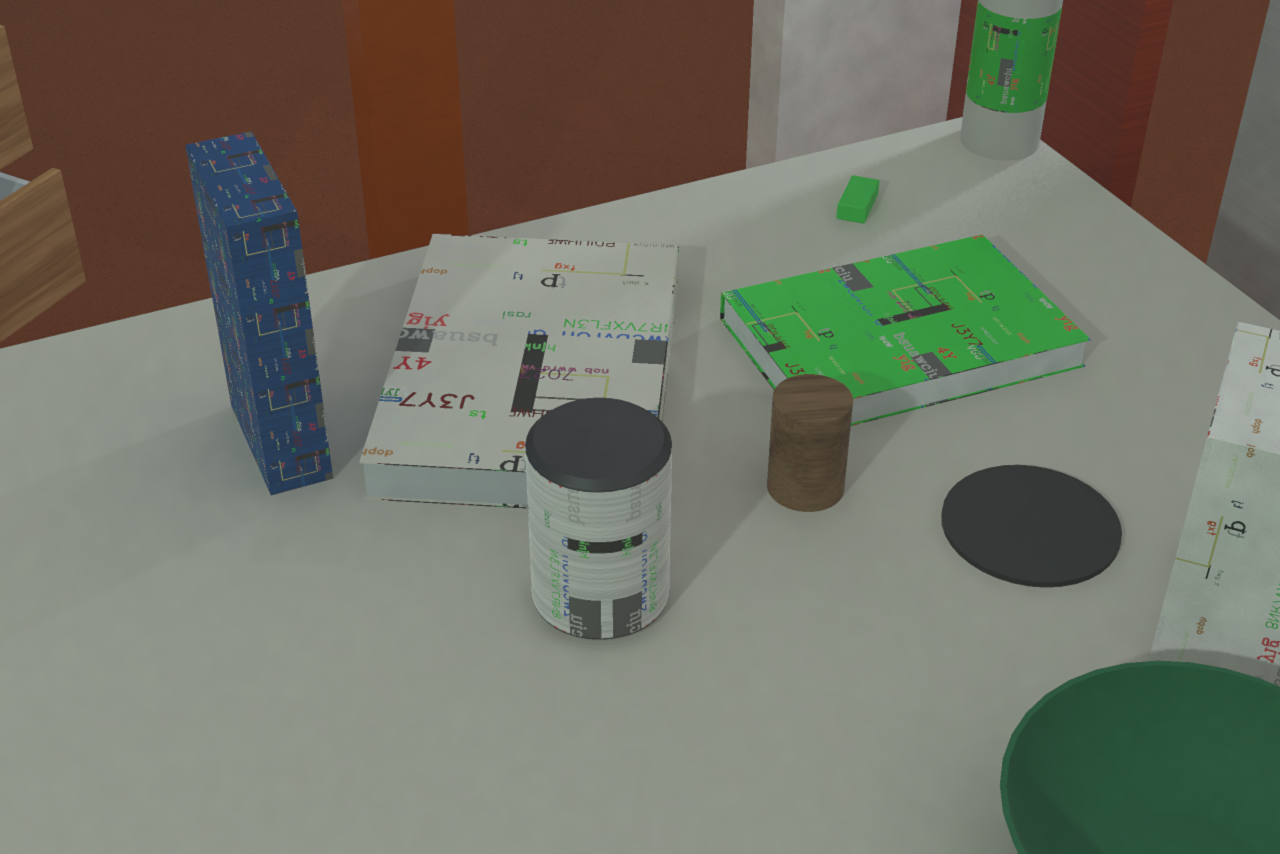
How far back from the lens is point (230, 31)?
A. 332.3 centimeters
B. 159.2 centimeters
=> A.
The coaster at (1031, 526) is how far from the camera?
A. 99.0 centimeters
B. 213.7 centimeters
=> A.
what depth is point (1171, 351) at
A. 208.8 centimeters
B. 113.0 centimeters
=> B.
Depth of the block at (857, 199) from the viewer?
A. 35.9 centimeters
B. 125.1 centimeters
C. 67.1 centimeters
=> B.
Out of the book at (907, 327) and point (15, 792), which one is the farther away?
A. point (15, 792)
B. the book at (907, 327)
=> B.
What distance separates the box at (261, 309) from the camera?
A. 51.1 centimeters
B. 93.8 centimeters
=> B.
